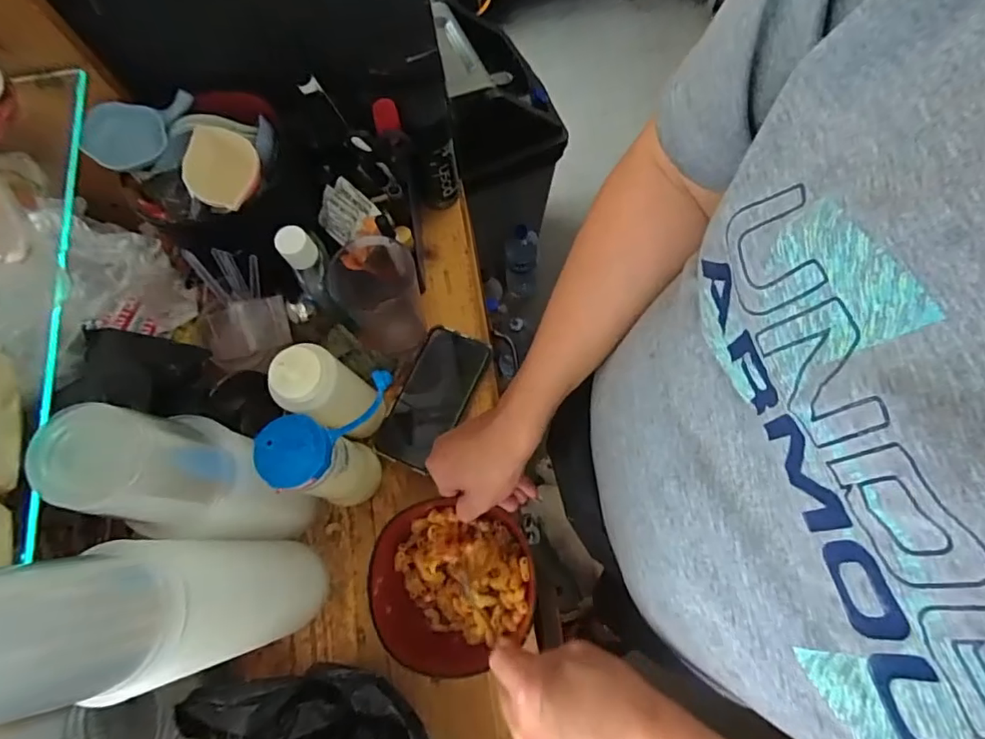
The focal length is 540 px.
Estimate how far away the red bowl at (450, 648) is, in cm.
52.0
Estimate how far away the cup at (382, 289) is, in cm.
57.9
